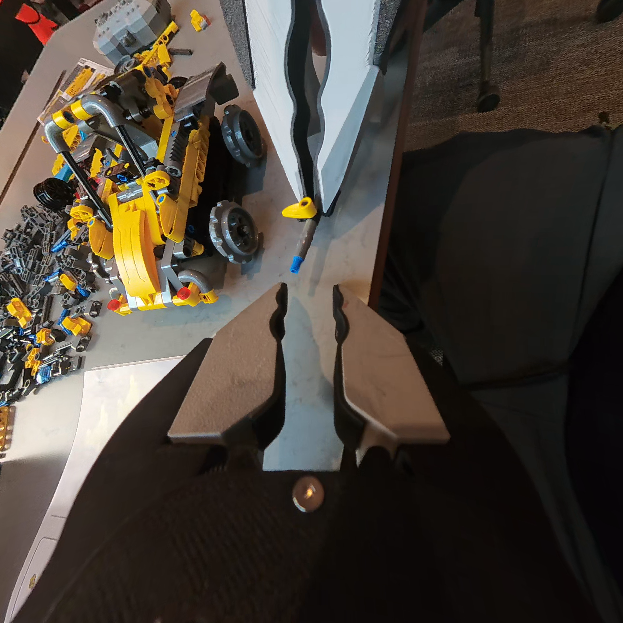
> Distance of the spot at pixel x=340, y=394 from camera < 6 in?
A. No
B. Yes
B. Yes
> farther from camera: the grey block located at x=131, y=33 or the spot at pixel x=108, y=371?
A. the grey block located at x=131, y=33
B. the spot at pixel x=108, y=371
A. the grey block located at x=131, y=33
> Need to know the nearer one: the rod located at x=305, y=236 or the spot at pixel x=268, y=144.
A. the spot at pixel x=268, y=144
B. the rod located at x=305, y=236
B. the rod located at x=305, y=236
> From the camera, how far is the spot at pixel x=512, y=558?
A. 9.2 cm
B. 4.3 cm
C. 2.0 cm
B. 4.3 cm
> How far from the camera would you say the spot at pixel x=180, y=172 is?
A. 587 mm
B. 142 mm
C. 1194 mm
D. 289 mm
B. 142 mm
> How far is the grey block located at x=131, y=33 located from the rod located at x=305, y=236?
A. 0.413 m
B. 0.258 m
A. 0.413 m
